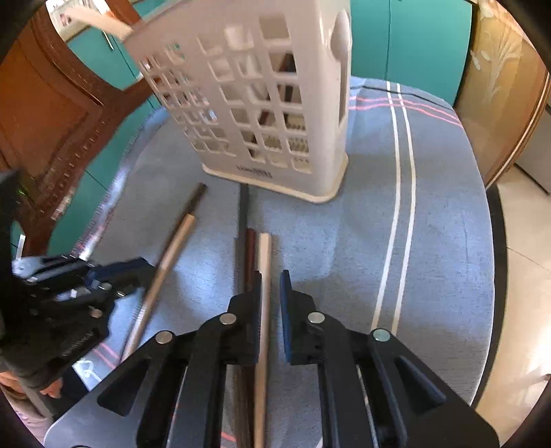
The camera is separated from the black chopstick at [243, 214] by 16.7 cm.
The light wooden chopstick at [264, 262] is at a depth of 14.4 cm.
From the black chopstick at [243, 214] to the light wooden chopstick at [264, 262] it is 4.5 cm.
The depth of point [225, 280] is 14.8 cm.
